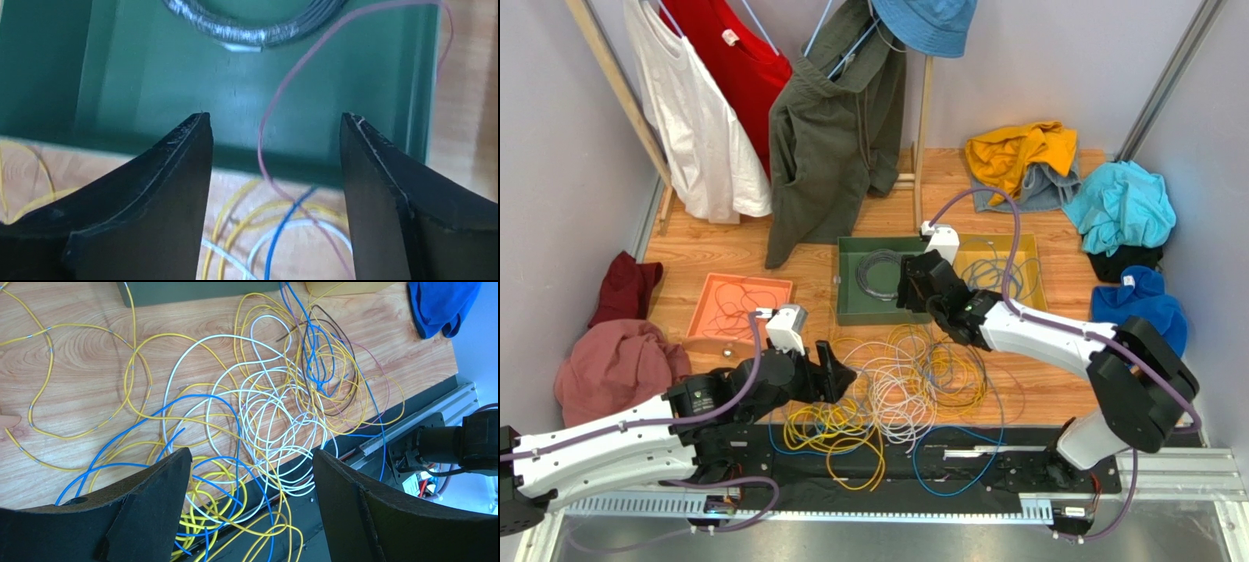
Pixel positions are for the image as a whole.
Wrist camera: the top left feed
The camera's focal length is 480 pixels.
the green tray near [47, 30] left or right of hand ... Left
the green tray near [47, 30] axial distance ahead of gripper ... 3.6 inches
